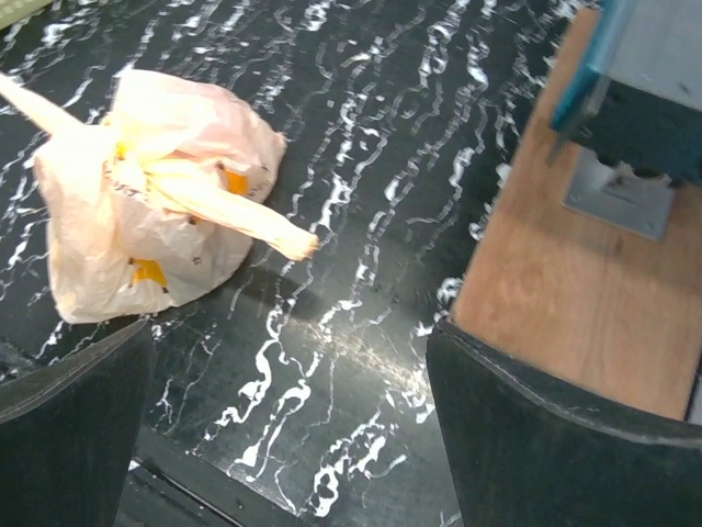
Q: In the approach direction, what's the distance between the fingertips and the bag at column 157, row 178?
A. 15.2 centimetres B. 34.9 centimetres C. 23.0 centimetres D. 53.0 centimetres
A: C
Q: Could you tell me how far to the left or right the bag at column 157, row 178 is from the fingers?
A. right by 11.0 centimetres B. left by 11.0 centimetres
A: B
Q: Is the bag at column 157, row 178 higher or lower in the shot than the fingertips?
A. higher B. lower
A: A
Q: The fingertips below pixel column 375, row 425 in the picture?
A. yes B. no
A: B
